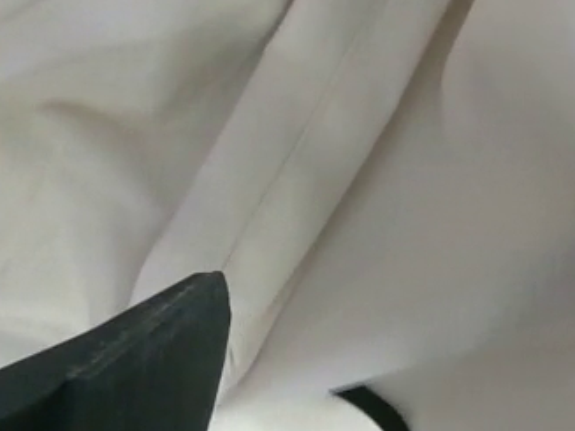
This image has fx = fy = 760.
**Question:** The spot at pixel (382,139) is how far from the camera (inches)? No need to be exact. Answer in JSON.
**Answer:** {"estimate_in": 8}

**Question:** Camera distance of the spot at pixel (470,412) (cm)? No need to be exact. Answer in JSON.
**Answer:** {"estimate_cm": 15}

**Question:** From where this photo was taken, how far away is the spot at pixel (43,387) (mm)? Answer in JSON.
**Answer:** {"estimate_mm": 94}

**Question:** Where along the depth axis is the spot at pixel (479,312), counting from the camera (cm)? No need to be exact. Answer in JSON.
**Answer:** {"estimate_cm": 15}

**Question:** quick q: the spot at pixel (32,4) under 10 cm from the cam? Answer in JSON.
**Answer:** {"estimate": false}

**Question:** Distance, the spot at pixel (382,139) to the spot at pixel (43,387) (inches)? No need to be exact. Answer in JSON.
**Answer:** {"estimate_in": 5}

